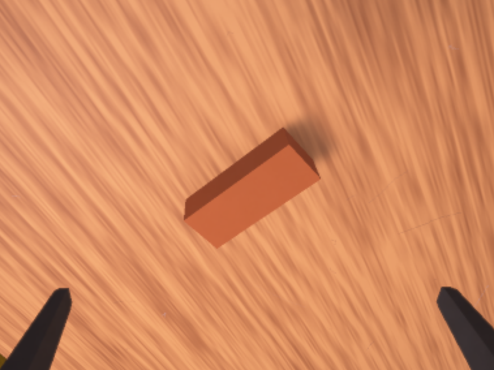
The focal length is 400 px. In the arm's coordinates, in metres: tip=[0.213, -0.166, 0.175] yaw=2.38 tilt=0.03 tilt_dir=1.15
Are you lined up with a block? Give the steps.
Block: at (250, 189)
Going straight down, the gripper lands at: (234, 112)
Offset right in the picture ≈ 0.008 m
Offset up in the picture ≈ -0.035 m
Picture right, in the arm's axes = (cos(yaw), sin(yaw)) = (cos(2.38), sin(2.38)) = (-0.724, 0.690)
Picture up, in the arm's axes = (-sin(yaw), cos(yaw)) = (-0.690, -0.724)
Move = offset right × picture right + offset up × picture up = 0.008 × (-0.724, 0.690) + (-0.035) × (-0.690, -0.724) = (0.018, 0.031) m
Target = tip + move = (0.213, -0.166) + (0.018, 0.031) = (0.231, -0.135) m
Length of the move = √(0.018² + 0.031²) = 0.036 m
Lined up (within 0.02 m)? 0.036 ≥ 0.02, so no
